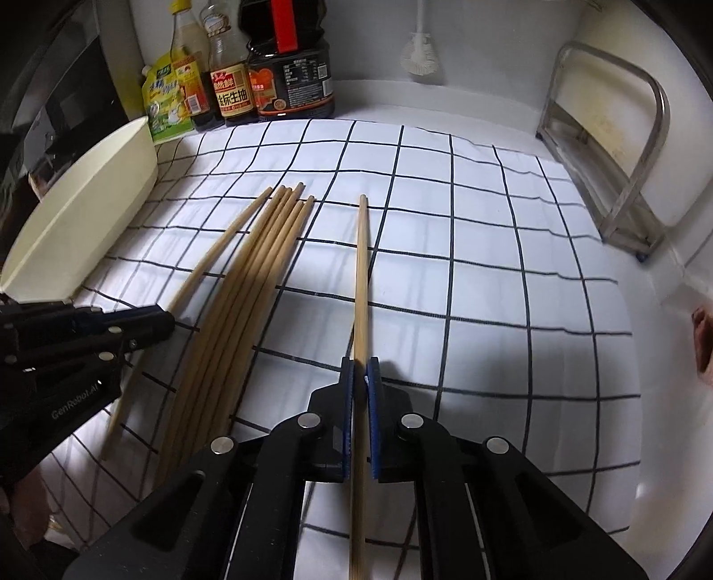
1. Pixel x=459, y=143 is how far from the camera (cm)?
about 21.1 centimetres
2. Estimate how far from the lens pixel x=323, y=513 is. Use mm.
about 93 millimetres
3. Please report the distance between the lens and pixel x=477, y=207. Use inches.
about 6.9 inches
